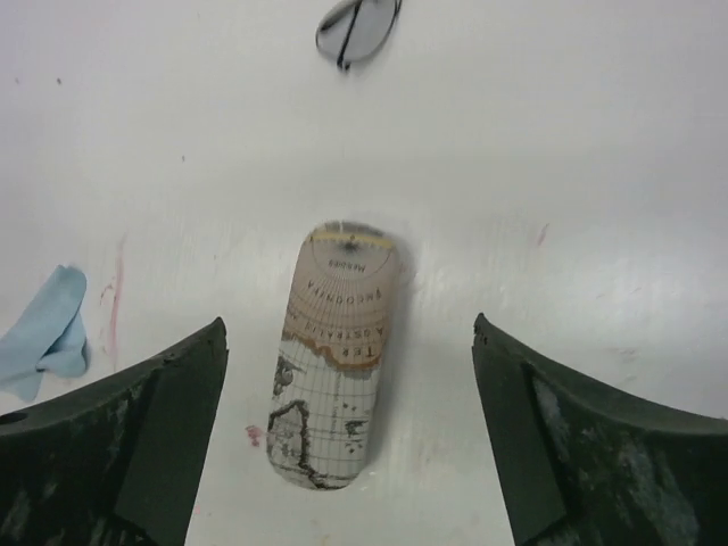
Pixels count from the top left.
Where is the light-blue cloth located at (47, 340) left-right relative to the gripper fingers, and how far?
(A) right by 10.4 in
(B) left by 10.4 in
(B)
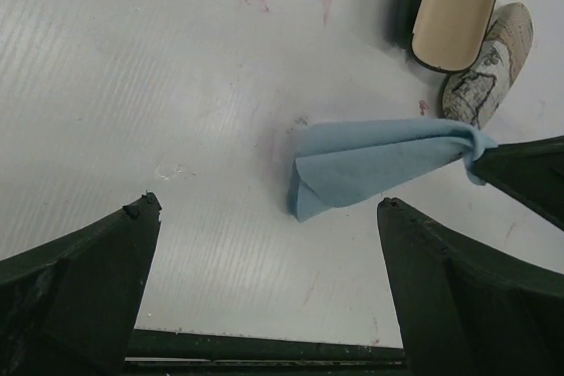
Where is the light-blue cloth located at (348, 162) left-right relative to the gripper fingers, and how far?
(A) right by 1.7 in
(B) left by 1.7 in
(A)
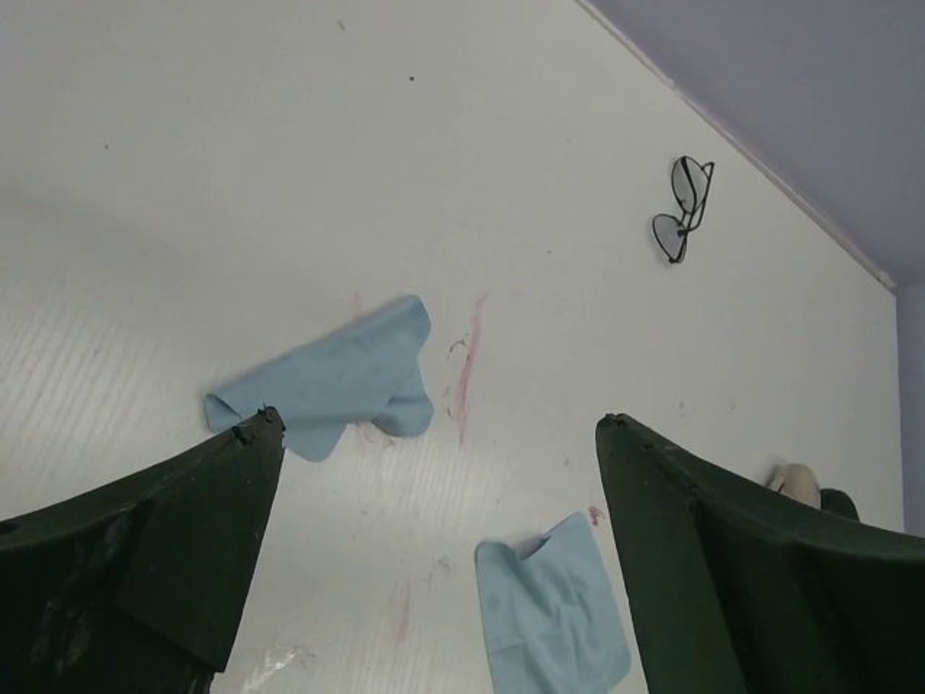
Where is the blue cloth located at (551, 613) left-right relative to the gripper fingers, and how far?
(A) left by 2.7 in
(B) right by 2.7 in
(B)
